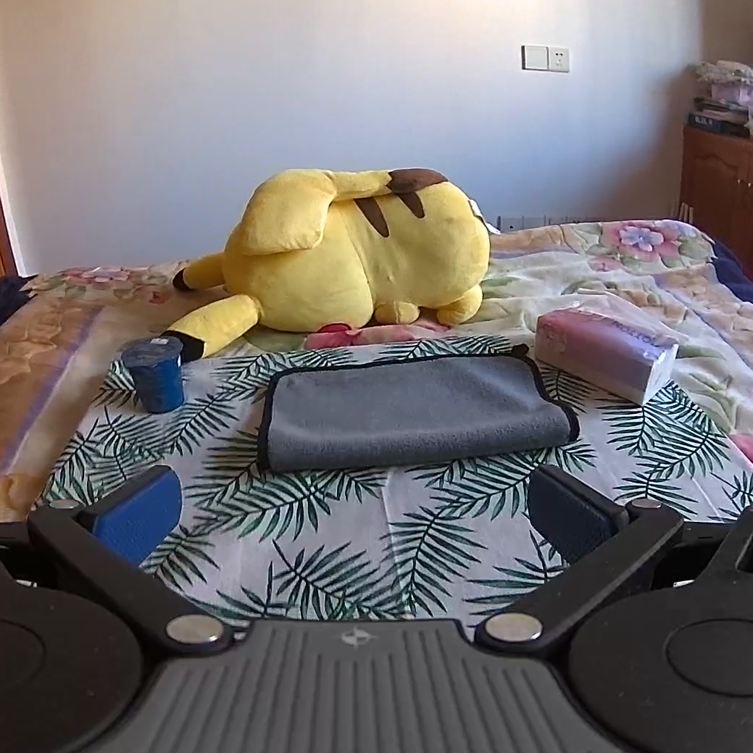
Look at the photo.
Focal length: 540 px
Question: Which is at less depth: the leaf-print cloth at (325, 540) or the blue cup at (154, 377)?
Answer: The leaf-print cloth, it seems.

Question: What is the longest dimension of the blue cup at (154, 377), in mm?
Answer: It comes to about 81 mm.

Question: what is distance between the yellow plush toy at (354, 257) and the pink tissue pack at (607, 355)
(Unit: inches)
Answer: ~14.2 in

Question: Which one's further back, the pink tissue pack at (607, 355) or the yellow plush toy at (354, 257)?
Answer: The more distant is the yellow plush toy.

